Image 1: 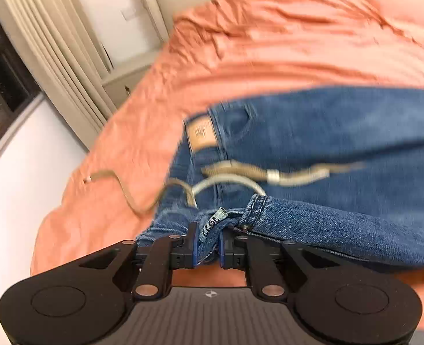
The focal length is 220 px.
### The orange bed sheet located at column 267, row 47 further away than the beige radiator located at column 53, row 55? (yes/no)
no

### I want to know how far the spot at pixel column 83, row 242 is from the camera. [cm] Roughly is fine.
28 cm

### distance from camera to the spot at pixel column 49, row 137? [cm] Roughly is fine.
92 cm

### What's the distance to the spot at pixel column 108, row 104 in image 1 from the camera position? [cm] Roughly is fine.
117 cm

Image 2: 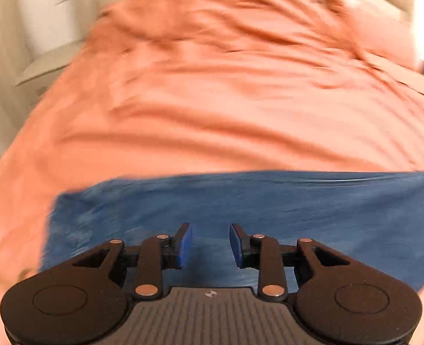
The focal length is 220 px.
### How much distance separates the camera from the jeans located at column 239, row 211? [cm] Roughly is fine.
24 cm

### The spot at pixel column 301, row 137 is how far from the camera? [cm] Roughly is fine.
35 cm

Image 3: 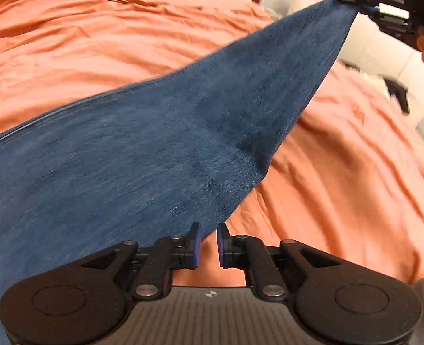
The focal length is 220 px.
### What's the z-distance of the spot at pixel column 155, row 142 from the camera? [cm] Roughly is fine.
23 cm

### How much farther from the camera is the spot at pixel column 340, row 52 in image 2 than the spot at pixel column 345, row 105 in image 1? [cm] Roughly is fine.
24 cm

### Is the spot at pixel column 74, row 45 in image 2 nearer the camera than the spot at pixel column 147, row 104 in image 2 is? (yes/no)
no

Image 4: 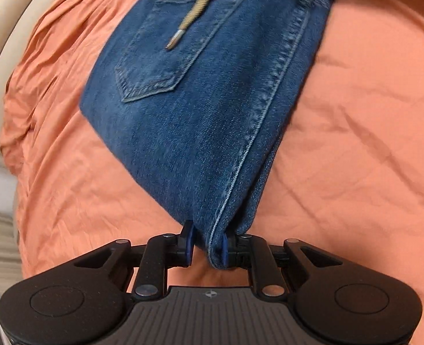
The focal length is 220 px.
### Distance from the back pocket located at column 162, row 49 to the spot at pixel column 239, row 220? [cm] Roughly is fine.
16 cm

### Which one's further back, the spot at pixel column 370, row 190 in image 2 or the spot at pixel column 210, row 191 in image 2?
the spot at pixel column 370, row 190 in image 2

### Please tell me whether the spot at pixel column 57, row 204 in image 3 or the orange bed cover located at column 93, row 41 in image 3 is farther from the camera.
the orange bed cover located at column 93, row 41 in image 3

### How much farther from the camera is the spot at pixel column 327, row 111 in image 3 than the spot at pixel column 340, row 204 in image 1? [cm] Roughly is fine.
15 cm

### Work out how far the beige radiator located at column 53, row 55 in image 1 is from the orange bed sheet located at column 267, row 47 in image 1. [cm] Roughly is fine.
102 cm

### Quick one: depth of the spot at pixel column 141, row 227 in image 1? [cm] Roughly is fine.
29 cm

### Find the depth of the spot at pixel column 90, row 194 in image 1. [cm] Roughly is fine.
35 cm

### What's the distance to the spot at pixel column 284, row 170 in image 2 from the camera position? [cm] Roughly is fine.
30 cm

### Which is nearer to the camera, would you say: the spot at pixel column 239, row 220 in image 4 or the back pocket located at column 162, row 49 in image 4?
the spot at pixel column 239, row 220 in image 4

